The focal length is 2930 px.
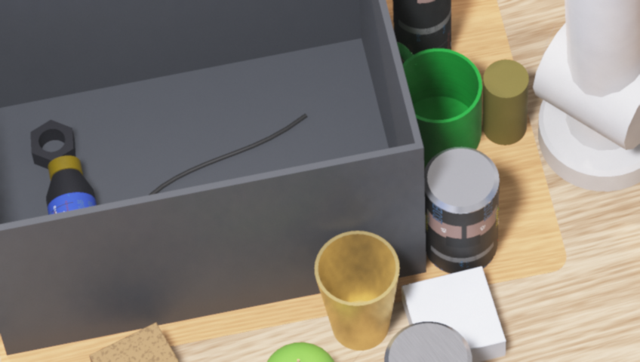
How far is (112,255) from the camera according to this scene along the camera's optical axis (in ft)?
8.14

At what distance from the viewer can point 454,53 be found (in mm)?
2637

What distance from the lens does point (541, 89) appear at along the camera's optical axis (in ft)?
8.49

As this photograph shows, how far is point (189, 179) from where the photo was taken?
2675 mm

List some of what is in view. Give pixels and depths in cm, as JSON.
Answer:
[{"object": "can", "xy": [461, 210], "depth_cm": 251.4}, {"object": "box", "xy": [459, 309], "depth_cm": 256.7}]

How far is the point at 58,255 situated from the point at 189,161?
257 mm

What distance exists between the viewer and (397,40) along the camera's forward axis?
106.10 inches

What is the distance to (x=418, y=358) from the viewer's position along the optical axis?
245.6 cm

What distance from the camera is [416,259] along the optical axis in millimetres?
2596

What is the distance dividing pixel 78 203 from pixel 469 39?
0.41 m

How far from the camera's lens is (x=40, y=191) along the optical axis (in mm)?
2675

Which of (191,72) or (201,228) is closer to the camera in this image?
(201,228)

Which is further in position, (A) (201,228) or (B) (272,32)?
(B) (272,32)

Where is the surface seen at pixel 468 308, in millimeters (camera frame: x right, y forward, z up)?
(130, 2567, -112)

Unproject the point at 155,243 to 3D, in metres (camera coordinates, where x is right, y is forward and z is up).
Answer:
(-0.139, 2.477, -0.053)

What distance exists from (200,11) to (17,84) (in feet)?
0.61

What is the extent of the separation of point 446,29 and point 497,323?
0.29 m
